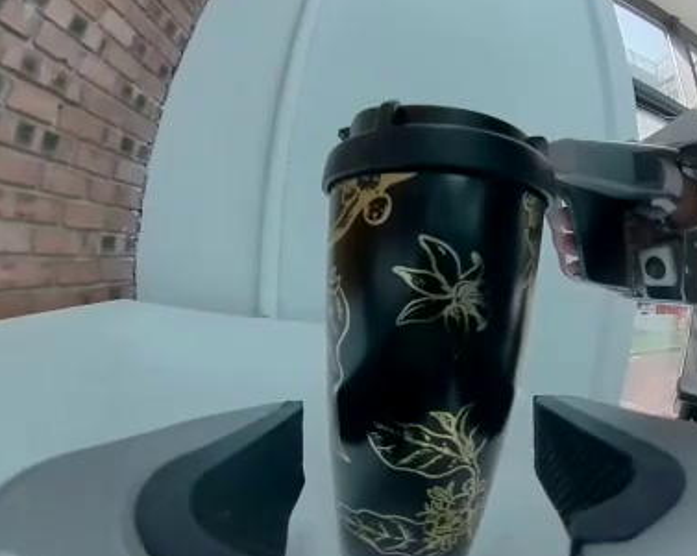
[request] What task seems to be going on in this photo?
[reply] A gripper seems to be lining up to grasp or release a tumbler.
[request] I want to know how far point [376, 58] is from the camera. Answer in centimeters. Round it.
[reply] 59
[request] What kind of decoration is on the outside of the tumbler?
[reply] It has gold line drawings of flowers, leaves and berries.
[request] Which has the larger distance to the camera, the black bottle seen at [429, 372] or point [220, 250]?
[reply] point [220, 250]
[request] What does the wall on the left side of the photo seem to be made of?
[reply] Reddish-brown bricks
